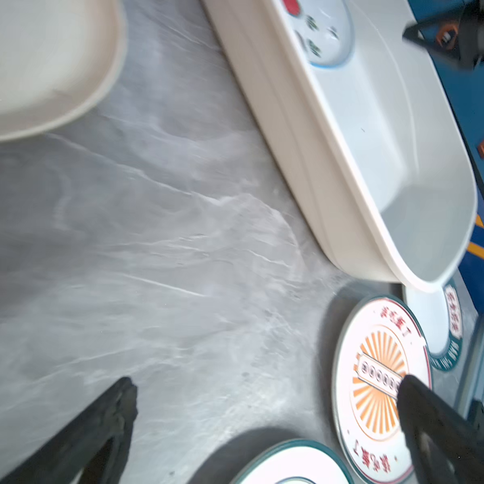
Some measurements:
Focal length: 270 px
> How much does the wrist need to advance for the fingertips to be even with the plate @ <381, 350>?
6.7 inches.
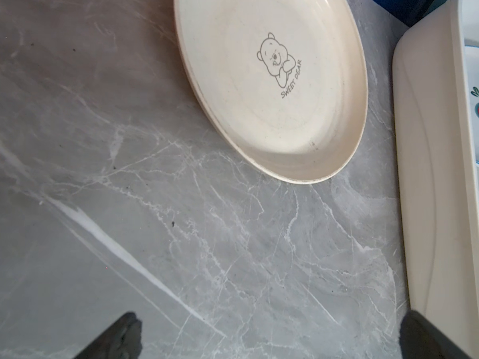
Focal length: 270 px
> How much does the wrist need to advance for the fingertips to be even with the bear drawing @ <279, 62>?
7.5 inches.
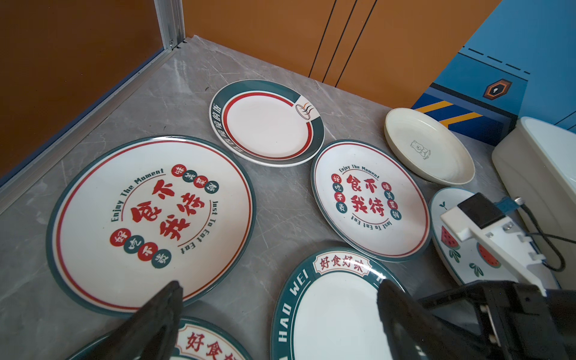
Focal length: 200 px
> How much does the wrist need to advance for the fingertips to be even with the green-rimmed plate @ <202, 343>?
1.5 inches.
